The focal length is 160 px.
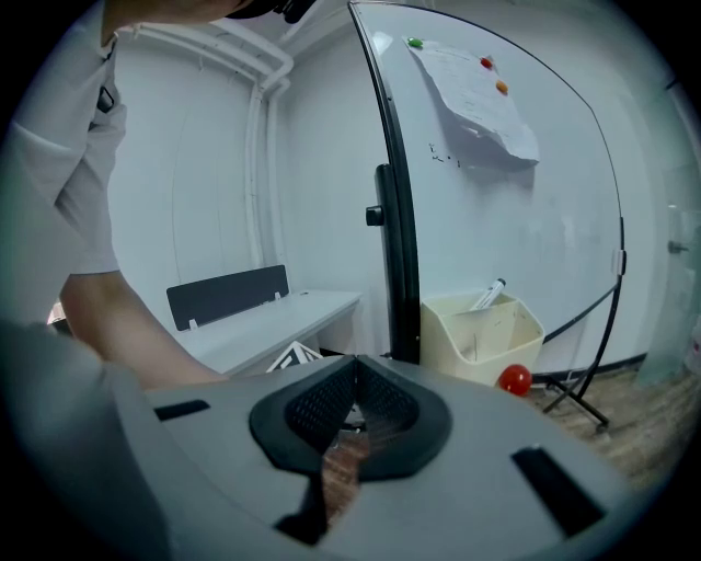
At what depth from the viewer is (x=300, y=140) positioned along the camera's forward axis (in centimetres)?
117.1

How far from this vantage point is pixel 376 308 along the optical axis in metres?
1.178

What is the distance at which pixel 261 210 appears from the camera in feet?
3.672

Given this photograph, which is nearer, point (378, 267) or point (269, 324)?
point (269, 324)

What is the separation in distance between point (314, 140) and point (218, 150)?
2.450 ft

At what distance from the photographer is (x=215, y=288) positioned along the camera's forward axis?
803mm

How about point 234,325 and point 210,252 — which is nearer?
point 234,325

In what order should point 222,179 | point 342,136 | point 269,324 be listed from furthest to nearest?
point 342,136 > point 222,179 > point 269,324

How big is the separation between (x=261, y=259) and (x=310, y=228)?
0.448 meters

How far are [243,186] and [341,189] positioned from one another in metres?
0.716

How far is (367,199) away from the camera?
105.7 cm

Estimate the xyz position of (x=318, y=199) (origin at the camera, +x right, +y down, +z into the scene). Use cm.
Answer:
(-26.7, -60.4, 120.3)

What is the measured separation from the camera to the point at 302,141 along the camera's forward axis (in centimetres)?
116.3

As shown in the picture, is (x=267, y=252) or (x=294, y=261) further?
(x=294, y=261)

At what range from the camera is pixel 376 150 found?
967 millimetres

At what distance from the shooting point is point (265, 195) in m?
1.136

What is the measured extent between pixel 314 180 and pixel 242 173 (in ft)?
1.810

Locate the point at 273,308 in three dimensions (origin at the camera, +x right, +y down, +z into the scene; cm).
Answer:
(-49.5, 19.3, 96.6)

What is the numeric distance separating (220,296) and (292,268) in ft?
2.163

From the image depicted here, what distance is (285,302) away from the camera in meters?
1.061

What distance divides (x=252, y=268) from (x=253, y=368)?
2.679 feet

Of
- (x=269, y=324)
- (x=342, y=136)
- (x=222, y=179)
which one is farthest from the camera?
(x=342, y=136)

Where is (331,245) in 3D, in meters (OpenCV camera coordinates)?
(-0.159, -0.238, 1.226)
